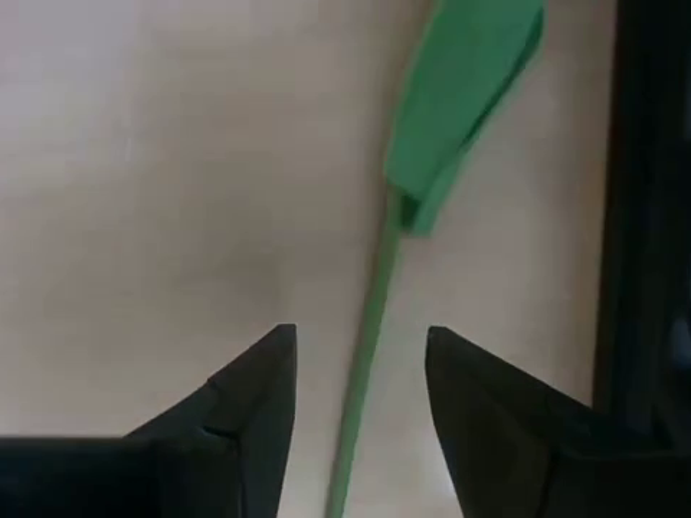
[request] Work out whether the spot at pixel (262, 479) or the spot at pixel (396, 177) is the more distant one.
[reply] The spot at pixel (396, 177)
[request] Tell me the distance between the camera and the black frame rail at (664, 216).
[reply] 12.6 cm
[request] Which is nearer to the camera, would you say: the spot at pixel (442, 91) or the spot at pixel (556, 373)?
[reply] The spot at pixel (442, 91)
[request] please estimate depth for the green stem at (364, 346)
[reply] 12.9 cm
